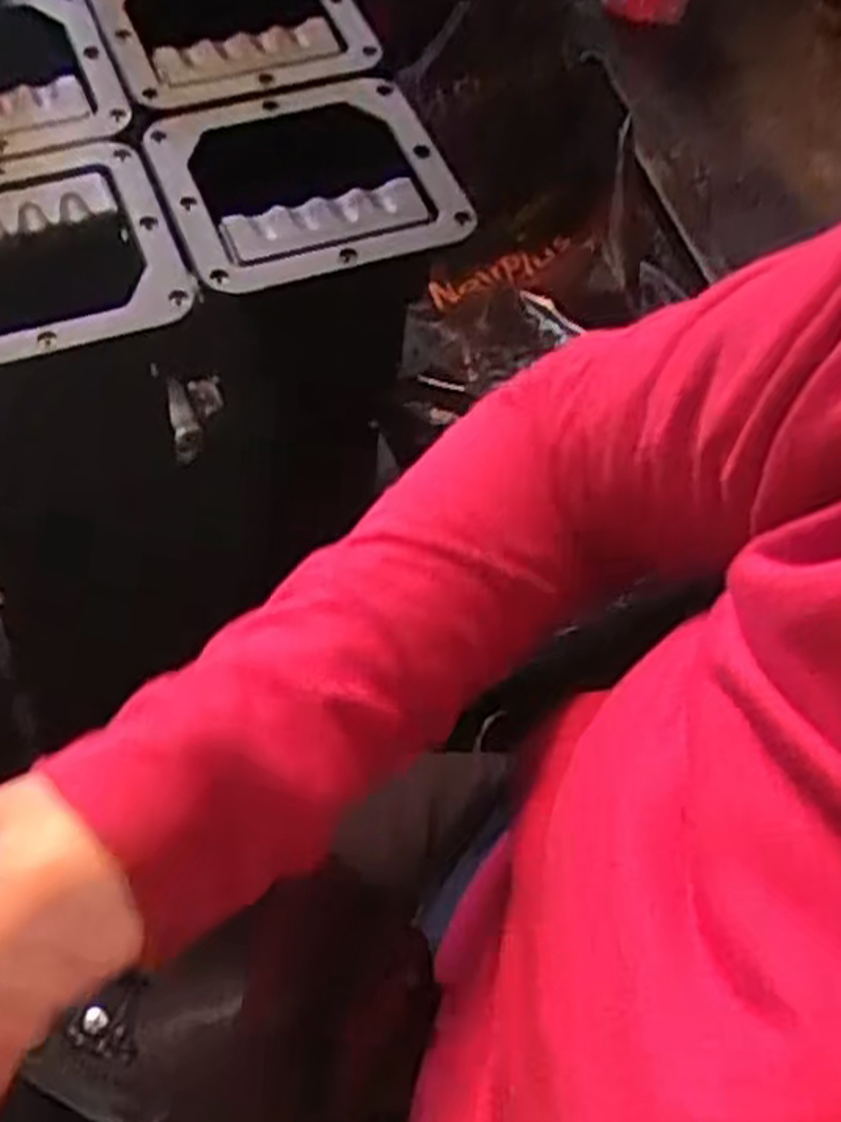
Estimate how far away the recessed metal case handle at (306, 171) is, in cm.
54.0
